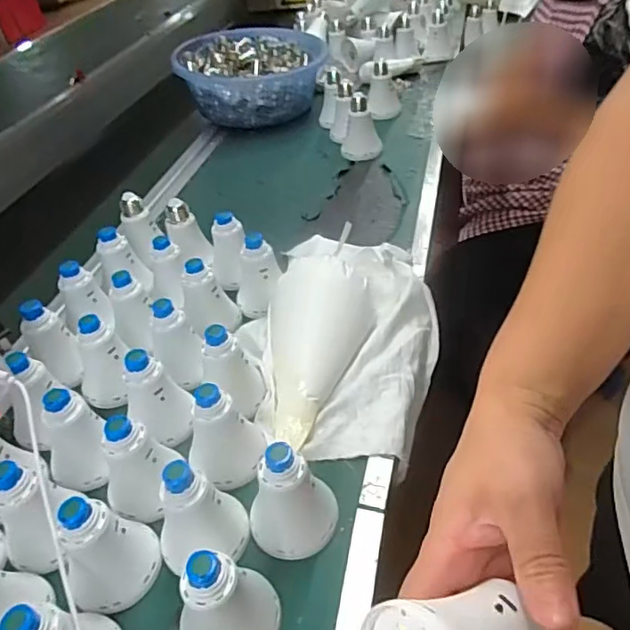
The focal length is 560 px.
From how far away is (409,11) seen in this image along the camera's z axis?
1.20m

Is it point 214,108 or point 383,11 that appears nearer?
point 214,108

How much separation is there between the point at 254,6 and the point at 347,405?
152.3 cm

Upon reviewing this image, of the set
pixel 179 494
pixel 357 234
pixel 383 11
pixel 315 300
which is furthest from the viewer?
pixel 383 11

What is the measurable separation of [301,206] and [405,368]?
0.35m

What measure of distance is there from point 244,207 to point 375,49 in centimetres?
55.3

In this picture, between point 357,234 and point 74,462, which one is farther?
point 357,234

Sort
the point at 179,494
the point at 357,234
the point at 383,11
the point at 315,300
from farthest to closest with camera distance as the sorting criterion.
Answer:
the point at 383,11
the point at 357,234
the point at 315,300
the point at 179,494

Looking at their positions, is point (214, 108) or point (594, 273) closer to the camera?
point (594, 273)

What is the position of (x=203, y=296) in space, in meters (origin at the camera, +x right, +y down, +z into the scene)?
(-0.112, -0.018, 0.561)

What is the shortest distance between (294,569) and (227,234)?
0.36 metres

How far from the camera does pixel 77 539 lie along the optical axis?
35.6 cm

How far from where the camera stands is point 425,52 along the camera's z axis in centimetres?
116.0

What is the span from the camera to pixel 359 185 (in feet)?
2.64

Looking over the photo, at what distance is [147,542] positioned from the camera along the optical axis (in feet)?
1.31

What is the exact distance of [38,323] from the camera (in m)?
0.53

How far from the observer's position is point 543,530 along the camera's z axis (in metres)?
0.23

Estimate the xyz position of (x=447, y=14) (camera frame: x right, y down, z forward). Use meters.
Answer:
(0.270, -0.613, 1.137)

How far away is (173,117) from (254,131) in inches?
8.28

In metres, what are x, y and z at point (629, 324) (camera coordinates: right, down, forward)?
(0.174, 0.005, 0.307)

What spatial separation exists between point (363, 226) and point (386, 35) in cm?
58.7

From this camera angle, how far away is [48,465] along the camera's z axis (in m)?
0.47

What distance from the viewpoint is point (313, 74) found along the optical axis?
3.302 feet
